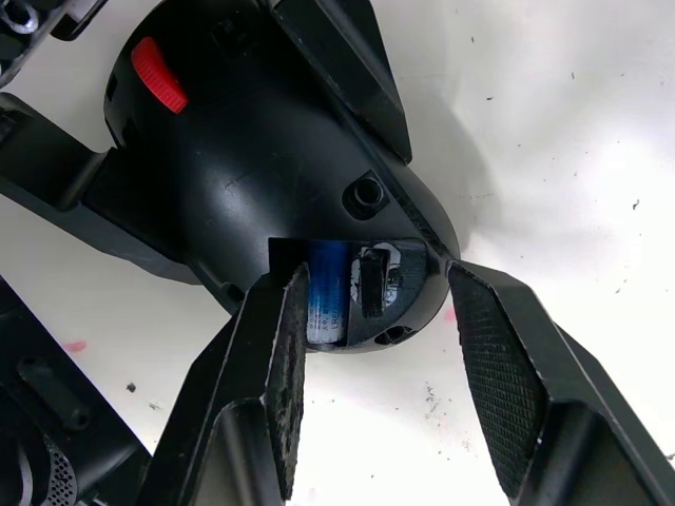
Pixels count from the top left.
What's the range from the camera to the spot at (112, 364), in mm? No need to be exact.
155 mm
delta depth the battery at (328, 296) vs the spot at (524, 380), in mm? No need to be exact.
48 mm
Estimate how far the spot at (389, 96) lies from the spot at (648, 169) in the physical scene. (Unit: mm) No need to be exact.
78 mm
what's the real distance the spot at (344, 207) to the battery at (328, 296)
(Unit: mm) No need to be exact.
26 mm
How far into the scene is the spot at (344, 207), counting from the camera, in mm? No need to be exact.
96 mm
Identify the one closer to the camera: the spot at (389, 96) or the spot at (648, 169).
the spot at (389, 96)
